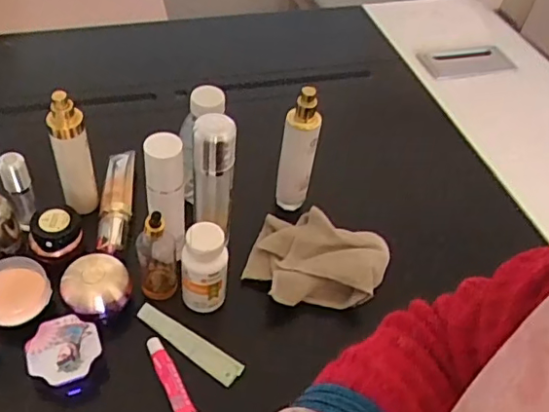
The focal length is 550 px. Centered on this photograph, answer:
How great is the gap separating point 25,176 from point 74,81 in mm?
398

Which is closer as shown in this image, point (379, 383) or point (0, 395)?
point (379, 383)

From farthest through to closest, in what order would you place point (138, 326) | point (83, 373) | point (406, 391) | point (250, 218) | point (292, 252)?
point (250, 218)
point (292, 252)
point (138, 326)
point (83, 373)
point (406, 391)

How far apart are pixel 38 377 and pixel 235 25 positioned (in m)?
0.659

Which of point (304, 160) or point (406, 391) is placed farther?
point (304, 160)

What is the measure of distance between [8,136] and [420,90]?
71.7cm

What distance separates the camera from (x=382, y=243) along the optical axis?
0.686 metres

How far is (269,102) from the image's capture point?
953 mm

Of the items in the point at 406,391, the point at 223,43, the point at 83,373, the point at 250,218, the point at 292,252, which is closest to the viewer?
the point at 406,391

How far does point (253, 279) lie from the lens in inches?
26.42

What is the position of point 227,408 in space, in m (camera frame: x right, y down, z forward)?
(-0.049, 0.208, 0.569)

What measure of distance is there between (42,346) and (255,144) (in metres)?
0.566

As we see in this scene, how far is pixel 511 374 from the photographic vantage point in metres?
0.249

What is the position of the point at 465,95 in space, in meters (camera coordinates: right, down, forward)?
(0.352, -0.205, 1.061)

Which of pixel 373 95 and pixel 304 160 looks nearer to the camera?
pixel 304 160

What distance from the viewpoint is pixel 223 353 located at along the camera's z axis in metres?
0.601

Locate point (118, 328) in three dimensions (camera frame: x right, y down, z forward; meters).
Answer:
(-0.179, 0.141, 0.618)

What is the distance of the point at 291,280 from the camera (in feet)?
2.117

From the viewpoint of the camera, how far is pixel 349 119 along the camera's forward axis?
39.04 inches

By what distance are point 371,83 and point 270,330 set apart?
559 mm

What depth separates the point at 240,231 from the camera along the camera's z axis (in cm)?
110.8

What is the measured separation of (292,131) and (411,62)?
19.05 inches
